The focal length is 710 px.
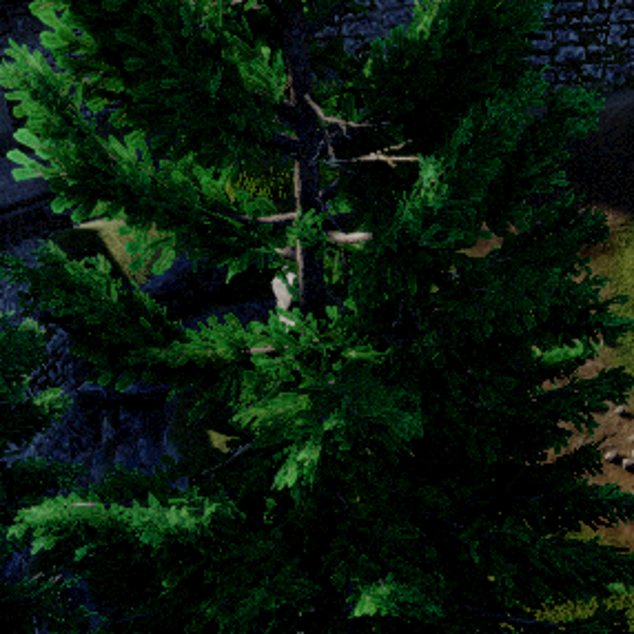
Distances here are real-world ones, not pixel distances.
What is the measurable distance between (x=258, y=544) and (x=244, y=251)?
174 cm

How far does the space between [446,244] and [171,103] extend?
161 centimetres

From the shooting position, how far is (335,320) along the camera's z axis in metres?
4.87

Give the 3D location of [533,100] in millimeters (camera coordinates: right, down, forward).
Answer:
(978, -940, 3242)

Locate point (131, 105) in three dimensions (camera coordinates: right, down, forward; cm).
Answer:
(-104, -117, 435)

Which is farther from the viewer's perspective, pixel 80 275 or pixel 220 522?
pixel 80 275

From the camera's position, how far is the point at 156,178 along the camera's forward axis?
4231 mm

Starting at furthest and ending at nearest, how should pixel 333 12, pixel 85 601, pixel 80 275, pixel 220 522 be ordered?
pixel 85 601 > pixel 80 275 > pixel 333 12 > pixel 220 522

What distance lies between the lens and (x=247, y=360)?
536 centimetres

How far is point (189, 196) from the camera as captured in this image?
164 inches

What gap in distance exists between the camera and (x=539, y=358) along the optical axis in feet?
19.5

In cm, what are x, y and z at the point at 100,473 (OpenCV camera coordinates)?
(-539, 406, 1802)

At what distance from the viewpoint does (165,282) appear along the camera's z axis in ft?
49.1

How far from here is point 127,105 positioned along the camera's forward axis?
442cm

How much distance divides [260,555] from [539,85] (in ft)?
9.22

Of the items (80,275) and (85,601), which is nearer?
(80,275)

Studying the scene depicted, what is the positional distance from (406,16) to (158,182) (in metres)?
24.8

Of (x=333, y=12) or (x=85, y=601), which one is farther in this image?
(x=85, y=601)

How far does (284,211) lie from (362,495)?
42.6 ft

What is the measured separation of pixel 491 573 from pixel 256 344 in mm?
2388

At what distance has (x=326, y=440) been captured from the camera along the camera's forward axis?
308 centimetres

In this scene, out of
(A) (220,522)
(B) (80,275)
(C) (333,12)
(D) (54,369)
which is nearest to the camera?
(A) (220,522)

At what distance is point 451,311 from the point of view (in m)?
4.59
